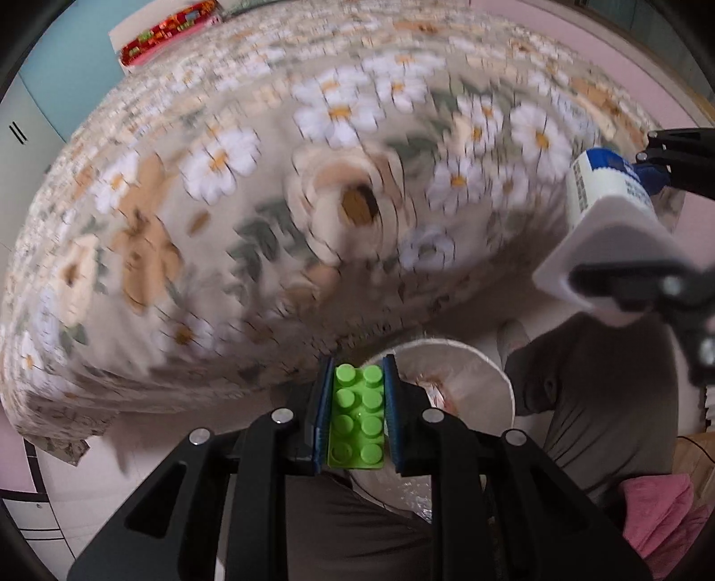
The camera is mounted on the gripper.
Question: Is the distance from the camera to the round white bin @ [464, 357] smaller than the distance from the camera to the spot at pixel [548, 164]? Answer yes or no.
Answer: No.

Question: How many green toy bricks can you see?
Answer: There is one green toy brick.

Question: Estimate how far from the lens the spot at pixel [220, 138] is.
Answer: 17.3 centimetres.

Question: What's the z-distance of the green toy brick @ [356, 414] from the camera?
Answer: 9.8 centimetres.

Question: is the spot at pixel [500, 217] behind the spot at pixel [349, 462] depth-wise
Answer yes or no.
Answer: Yes.

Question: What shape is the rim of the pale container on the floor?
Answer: The container's rim is round.

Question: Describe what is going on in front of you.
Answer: I am gripping a green toy brick above a pale container on the floor, beside a large surface covered in flower-patterned fabric. At the right, another black gripper is near a white object with a blue top, and someone's legs in dark trousers are visible below.

